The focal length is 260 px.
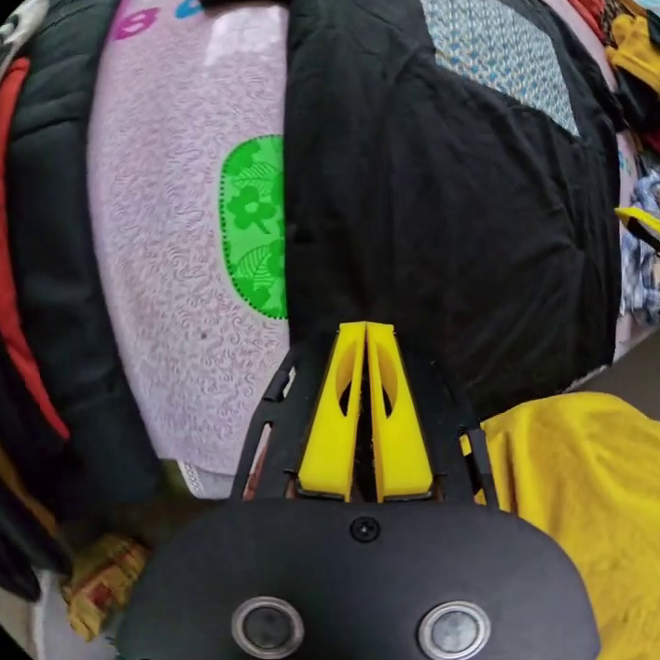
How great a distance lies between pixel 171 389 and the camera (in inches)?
7.94

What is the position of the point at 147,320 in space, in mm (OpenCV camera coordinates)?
(-149, -8, 185)

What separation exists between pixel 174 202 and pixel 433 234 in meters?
0.215

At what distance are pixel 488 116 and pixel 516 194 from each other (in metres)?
0.096

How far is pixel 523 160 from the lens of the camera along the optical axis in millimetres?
216

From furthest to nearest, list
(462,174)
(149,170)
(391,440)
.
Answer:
(462,174) → (149,170) → (391,440)

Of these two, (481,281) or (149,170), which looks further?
(481,281)

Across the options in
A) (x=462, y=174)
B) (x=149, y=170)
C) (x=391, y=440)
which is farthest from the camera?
(x=462, y=174)

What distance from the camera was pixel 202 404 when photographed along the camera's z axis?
20.0cm

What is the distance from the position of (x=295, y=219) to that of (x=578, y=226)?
416 millimetres

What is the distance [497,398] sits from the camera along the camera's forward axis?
29.0cm

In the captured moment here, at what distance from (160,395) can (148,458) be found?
0.215 ft

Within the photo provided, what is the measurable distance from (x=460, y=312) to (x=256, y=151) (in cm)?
23.4

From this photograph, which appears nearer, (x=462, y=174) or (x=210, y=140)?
(x=210, y=140)

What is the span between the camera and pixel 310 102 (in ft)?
0.531

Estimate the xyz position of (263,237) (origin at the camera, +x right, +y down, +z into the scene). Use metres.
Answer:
(-0.051, -0.069, 0.186)

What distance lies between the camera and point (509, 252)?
24.0 cm

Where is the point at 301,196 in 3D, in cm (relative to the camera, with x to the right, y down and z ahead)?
(-2.3, -10.2, 18.5)

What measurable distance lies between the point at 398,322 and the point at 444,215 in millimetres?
109

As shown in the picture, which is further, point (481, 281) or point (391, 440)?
point (481, 281)

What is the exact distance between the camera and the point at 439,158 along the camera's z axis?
197 mm

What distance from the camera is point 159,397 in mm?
208

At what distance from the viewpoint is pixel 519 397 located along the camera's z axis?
0.302 metres
